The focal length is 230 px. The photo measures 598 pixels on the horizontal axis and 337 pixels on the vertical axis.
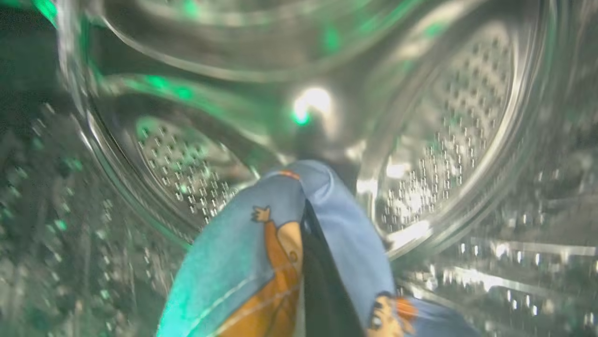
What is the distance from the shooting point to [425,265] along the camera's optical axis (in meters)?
0.290

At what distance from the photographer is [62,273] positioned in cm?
20.0

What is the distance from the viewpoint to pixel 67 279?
201 mm

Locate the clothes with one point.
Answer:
[243, 261]

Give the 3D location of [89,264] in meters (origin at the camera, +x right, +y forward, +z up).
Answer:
(-0.209, 0.220, -0.101)

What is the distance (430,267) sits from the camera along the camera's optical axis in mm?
286

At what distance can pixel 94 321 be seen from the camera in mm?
207

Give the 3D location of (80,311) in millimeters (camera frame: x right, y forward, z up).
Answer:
(-203, 201, -137)

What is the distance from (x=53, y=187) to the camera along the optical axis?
0.208 meters

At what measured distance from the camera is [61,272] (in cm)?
19.9

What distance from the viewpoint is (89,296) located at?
21.3cm
